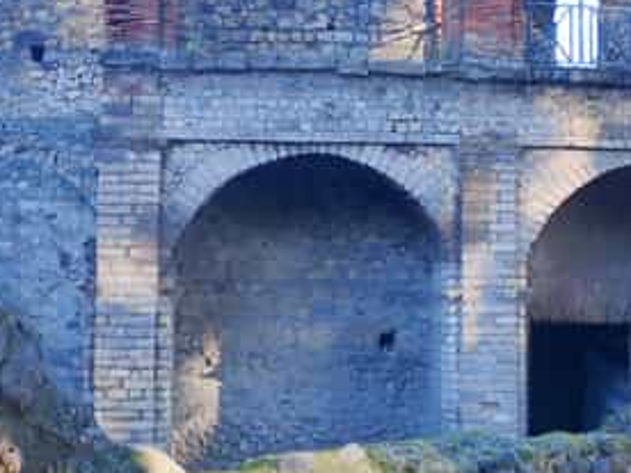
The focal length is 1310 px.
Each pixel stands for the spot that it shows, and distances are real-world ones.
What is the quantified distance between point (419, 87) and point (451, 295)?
77.3 inches

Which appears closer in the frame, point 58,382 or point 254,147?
point 58,382

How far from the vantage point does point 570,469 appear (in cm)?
576

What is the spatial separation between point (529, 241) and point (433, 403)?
1823 millimetres

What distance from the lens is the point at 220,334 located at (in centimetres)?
1311

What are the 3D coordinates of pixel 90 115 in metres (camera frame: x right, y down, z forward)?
(-2.26, -1.22, 13.38)

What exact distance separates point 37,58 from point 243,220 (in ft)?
8.85

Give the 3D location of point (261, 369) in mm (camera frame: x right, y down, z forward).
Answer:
(-528, 1319, 13143)

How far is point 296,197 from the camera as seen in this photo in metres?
13.3

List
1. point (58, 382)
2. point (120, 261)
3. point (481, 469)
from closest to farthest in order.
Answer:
point (58, 382) → point (481, 469) → point (120, 261)

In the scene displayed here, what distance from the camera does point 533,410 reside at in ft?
49.8

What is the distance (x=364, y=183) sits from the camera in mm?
13255

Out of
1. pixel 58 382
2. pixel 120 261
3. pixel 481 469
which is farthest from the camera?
pixel 120 261

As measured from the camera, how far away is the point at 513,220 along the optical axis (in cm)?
1220

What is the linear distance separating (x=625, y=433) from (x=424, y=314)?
22.3ft

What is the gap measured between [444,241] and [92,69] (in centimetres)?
408

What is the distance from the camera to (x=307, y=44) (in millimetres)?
13614

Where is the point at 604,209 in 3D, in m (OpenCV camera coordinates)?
(3.08, -0.29, 13.77)

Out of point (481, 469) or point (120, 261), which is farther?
point (120, 261)

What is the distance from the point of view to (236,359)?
1312cm

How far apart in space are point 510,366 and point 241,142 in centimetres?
323

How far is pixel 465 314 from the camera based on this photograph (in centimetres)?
1206

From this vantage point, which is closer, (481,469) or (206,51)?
(481,469)
